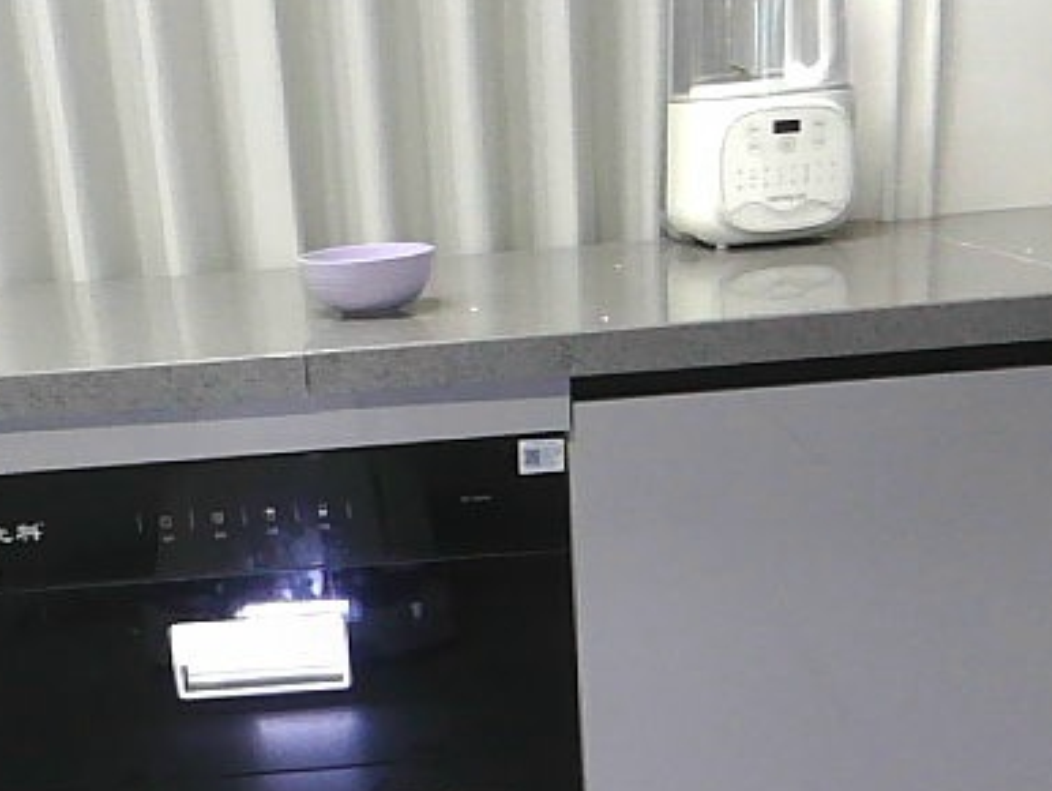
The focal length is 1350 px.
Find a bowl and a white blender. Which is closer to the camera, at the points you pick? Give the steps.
Bowl: at (369, 276), depth ≈ 127.6 cm
White blender: at (761, 154), depth ≈ 152.4 cm
Depths: 127.6 < 152.4
Answer: bowl
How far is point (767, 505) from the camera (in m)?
1.223
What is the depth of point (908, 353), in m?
1.178
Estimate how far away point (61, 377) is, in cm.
114.7
